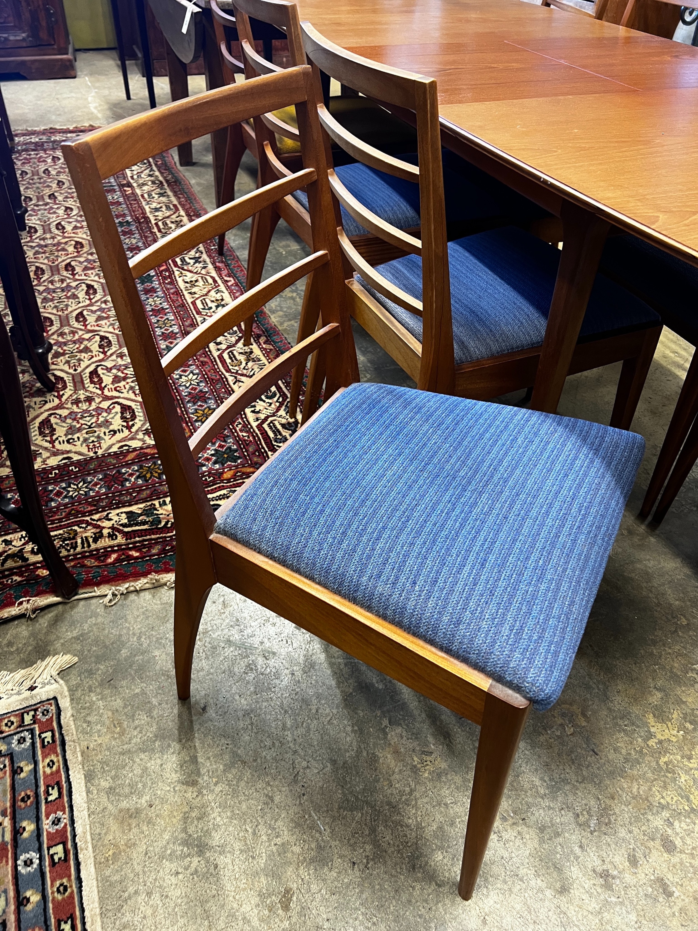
Question: Can I get the width of the tapered chair leg seen at x=489, y=776?
[1] 0.083 metres [2] 0.164 metres [3] 0.042 metres
Answer: 3

Question: Not the length, the width: how wide is the wooden table leg seen at x=568, y=302?
[1] 0.033 metres [2] 0.059 metres
Answer: 2

Question: what is distance between the tapered chair leg seen at x=489, y=776 and the chair back slat seen at x=189, y=120
[1] 3.382 metres [2] 1.770 metres [3] 0.927 metres
Answer: 3

Question: Which of the chair back slat seen at x=189, y=120 and the wooden table leg seen at x=568, y=302 is at the greater distance from the camera?
[1] the wooden table leg [2] the chair back slat
Answer: 1

